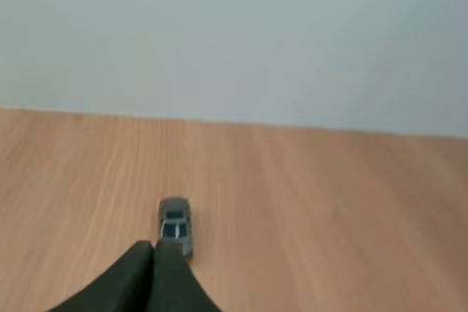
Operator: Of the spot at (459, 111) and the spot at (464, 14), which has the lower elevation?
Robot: The spot at (459, 111).
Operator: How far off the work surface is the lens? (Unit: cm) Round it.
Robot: 24 centimeters.
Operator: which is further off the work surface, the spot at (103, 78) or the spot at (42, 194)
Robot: The spot at (103, 78).
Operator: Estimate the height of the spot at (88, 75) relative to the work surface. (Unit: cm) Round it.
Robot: 5 centimeters.
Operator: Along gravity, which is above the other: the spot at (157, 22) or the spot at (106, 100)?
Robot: The spot at (157, 22).
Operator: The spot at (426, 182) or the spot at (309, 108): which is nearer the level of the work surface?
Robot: The spot at (426, 182).
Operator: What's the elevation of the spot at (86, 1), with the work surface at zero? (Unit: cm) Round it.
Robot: 13 centimeters.
